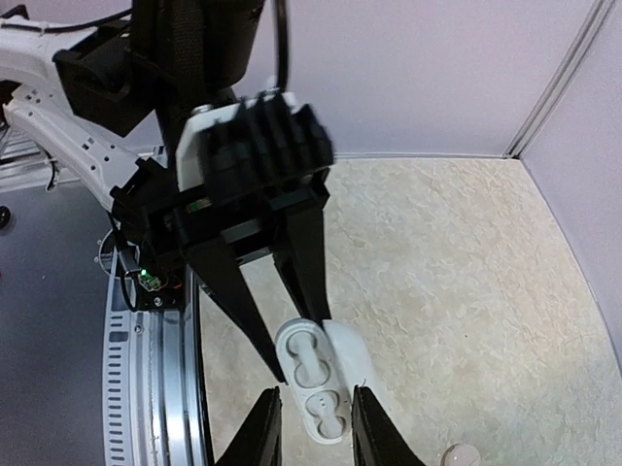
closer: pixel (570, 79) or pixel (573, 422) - Pixel (573, 422)
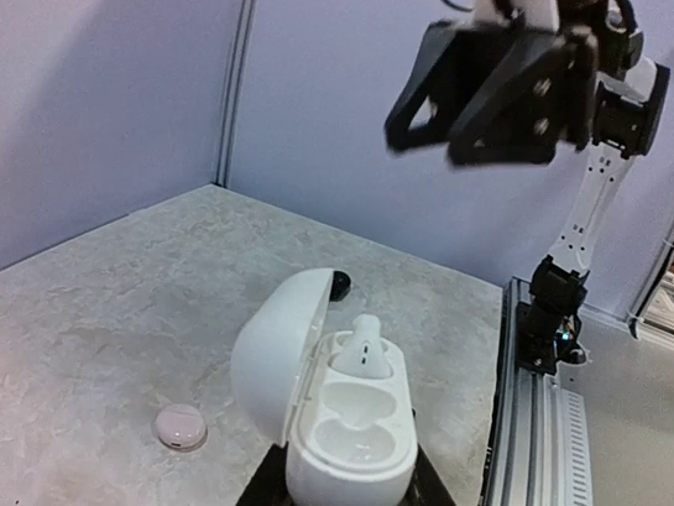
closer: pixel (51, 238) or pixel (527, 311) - Pixel (51, 238)
